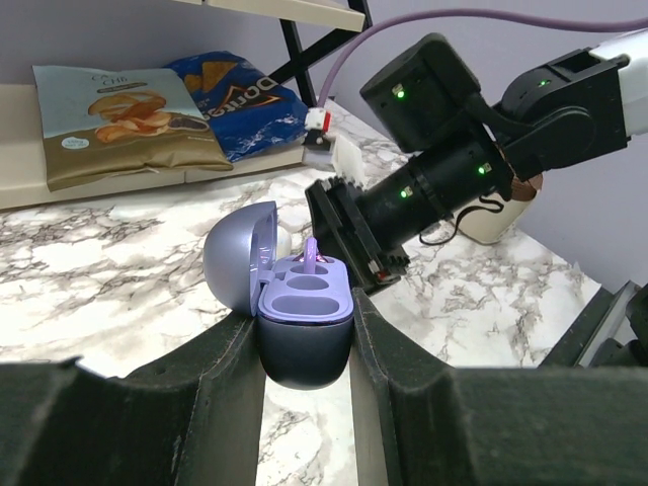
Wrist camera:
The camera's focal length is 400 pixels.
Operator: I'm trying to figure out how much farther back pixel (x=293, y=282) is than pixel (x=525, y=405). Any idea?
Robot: 9.3 cm
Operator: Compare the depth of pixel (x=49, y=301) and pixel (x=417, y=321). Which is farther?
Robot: pixel (x=417, y=321)
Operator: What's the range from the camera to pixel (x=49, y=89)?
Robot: 50.7 cm
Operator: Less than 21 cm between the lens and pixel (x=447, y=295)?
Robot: no
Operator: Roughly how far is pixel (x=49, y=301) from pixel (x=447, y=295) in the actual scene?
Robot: 42.2 cm
